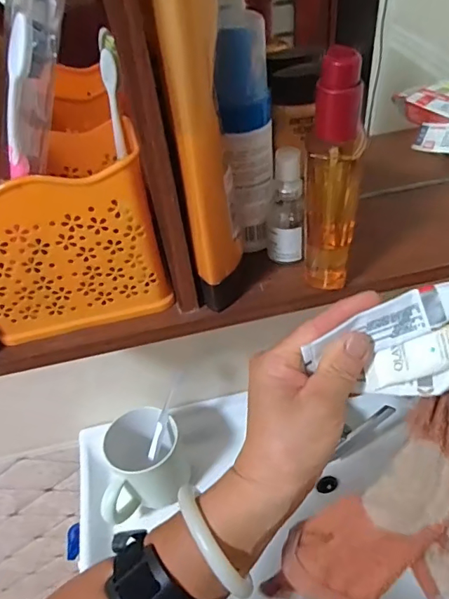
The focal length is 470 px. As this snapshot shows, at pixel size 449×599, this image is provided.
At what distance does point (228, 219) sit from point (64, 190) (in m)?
0.101

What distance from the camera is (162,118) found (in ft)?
0.888

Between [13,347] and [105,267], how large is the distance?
0.095 metres

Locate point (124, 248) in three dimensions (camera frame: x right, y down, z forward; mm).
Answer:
(-66, -32, 324)

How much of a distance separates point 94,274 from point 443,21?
0.610 metres

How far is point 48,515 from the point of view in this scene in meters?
0.754

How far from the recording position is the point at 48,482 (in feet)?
2.243

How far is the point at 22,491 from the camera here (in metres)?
0.699

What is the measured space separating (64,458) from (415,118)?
2.033 feet

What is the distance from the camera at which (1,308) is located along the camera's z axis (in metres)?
0.334

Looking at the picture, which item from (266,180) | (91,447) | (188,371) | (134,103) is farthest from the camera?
(188,371)

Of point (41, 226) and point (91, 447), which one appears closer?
point (41, 226)

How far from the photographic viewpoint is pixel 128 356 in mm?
630

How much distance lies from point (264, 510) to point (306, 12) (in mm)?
1811

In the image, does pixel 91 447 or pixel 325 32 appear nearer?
pixel 91 447

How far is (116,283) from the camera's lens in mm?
343

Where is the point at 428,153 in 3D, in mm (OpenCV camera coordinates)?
(210, -147, 496)

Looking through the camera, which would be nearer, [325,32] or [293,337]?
[293,337]

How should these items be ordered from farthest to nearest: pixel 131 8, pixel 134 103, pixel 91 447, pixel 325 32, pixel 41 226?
pixel 325 32 → pixel 91 447 → pixel 41 226 → pixel 134 103 → pixel 131 8

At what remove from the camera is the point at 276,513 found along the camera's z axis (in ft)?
0.825

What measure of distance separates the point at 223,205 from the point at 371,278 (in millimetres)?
142

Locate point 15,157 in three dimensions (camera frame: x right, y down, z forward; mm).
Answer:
(-119, -79, 288)

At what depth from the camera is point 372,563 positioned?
260 millimetres
